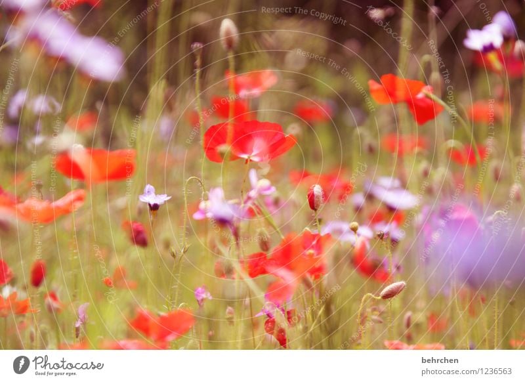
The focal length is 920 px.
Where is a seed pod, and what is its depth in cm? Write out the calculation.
Location: (228, 35)
Endpoints: (226, 18), (231, 50)
Size in the image = √((231 − 226)² + (50 − 18)²) = 32 px
Physical size ≈ 2.2 cm
Distance from the camera = focal length × physical size / size in the image = 920 × 2.2 / 32 = 63.3 cm
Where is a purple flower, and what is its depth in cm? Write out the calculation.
Location: (392, 193)
Endpoints: (367, 182), (417, 205)
Size in the image = √((417 − 367)² + (205 − 182)²) = 55 px
Physical size ≈ 3.8 cm
Distance from the camera = focal length × physical size / size in the image = 920 × 3.8 / 55 = 63.6 cm
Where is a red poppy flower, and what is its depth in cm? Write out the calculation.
Location: (247, 141)
Endpoints: (204, 142), (295, 140)
Size in the image = √((295 − 204)² + (142 − 140)²) = 91 px
Physical size ≈ 6.1 cm
Distance from the camera = focal length × physical size / size in the image = 920 × 6.1 / 91 = 61.7 cm
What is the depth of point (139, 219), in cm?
63.8
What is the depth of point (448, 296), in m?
0.64
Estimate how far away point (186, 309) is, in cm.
61.2
